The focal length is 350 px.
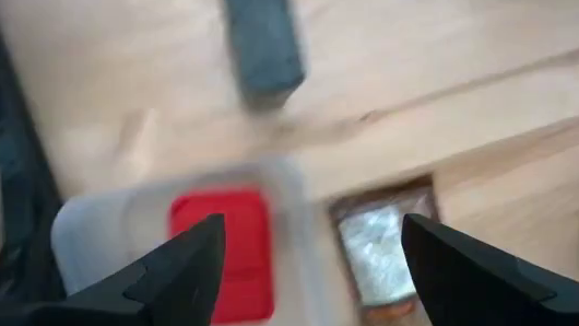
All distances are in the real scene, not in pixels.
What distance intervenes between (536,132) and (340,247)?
171 mm

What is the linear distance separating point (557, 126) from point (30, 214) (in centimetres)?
36.3

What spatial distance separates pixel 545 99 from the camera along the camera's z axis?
0.27 metres

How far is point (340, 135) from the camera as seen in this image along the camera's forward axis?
0.25m

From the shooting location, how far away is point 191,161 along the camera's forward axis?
24.0 centimetres

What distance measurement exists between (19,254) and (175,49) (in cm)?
15.1

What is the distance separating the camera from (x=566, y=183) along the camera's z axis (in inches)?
10.76

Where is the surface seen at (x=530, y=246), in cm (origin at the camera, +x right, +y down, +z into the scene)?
(18.4, 6.4, 27.3)

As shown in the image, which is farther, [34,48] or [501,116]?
[501,116]

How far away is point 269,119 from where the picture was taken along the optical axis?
244 mm

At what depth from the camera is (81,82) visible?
0.749 feet

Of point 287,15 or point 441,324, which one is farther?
point 287,15

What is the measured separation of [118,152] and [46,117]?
0.168 feet

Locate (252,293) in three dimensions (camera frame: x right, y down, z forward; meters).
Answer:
(-0.017, 0.062, 0.165)

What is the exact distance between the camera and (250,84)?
0.533 feet

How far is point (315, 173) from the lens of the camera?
0.25 m

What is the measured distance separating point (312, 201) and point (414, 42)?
0.13 meters

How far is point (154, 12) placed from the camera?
231 mm

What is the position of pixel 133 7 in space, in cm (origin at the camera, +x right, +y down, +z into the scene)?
(-10.2, -10.2, 23.0)

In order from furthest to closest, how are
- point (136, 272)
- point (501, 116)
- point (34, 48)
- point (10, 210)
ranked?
point (501, 116) > point (34, 48) > point (10, 210) > point (136, 272)

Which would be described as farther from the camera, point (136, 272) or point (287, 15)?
point (287, 15)

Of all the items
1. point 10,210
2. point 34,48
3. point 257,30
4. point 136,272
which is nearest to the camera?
point 136,272
